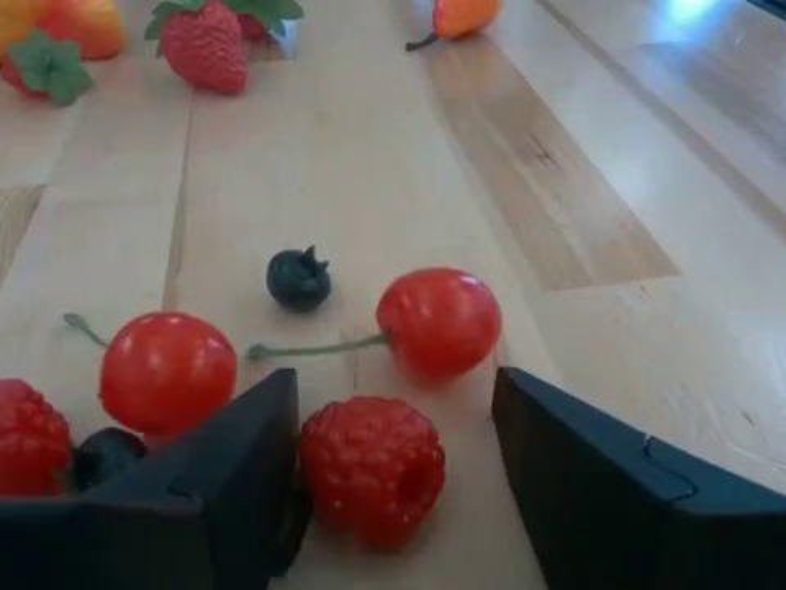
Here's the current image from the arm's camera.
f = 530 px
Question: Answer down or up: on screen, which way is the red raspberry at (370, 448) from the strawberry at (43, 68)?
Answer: down

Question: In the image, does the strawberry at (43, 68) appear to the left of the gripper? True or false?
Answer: true

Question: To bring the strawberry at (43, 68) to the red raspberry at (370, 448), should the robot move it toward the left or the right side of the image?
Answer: right

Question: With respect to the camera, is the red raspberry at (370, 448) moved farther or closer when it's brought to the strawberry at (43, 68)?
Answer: farther

